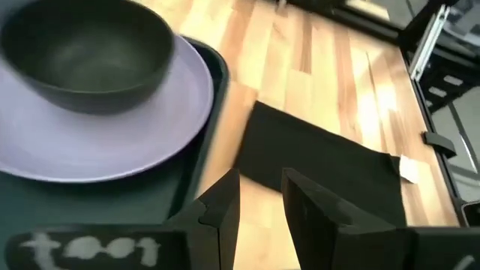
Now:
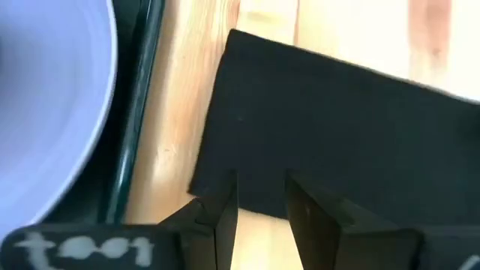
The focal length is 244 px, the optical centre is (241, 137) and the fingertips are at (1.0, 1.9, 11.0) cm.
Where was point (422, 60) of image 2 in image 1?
[347, 130]
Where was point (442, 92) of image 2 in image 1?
[361, 145]
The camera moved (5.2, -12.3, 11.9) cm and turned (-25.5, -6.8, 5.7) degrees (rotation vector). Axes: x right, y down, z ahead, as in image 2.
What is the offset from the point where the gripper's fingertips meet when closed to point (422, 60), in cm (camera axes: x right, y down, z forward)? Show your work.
Same point in image 1: (347, 130)
Lens distortion: small
Without the rotation = (347, 130) rotated by (25.5, 6.8, -5.7) degrees = (394, -8)
Parallax in y = -8 - 60 = -68 px
Pixels from centre = -8 - 137 = -145 px
Depth = (focal length * move down - pixels from centre * move ahead) / parallax = (244 * (-12.3) - (-145) * 11.9) / (-68) = (-3001.2 - (-1725.5)) / (-68) = -1275.7 / (-68) = 18.8 cm
Right of the camera ≈ 14.2 cm
Down from the camera ≈ -6.0 cm
From the fingertips = (right, down, depth) - fingertips = (14.2, -6.0, 18.8) - (1.0, 1.9, 11.0) = (13.2, -7.9, 7.8) cm
Would the fingertips close on that exact spot? no
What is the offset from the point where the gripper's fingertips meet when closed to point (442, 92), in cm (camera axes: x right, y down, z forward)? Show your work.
Same point in image 1: (361, 145)
Lens distortion: small
Without the rotation = (361, 145) rotated by (25.5, 6.8, -5.7) degrees = (410, 10)
Parallax in y = 10 - 92 = -82 px
Pixels from centre = 10 - 137 = -127 px
Depth = (focal length * move down - pixels from centre * move ahead) / parallax = (244 * (-12.3) - (-127) * 11.9) / (-82) = (-3001.2 - (-1511.3)) / (-82) = -1489.9 / (-82) = 18.2 cm
Right of the camera ≈ 15.2 cm
Down from the camera ≈ -3.4 cm
From the fingertips = (right, down, depth) - fingertips = (15.2, -3.4, 18.2) - (1.0, 1.9, 11.0) = (14.2, -5.3, 7.2) cm
Would the fingertips close on that exact spot? no
